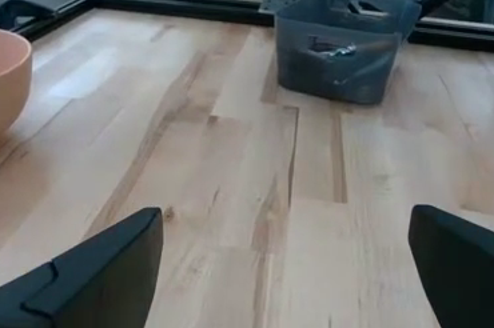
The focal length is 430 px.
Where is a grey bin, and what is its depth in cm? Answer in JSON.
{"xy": [343, 58], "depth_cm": 45.6}
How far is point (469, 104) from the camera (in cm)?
50.4
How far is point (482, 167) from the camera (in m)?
0.388
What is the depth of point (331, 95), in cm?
48.2
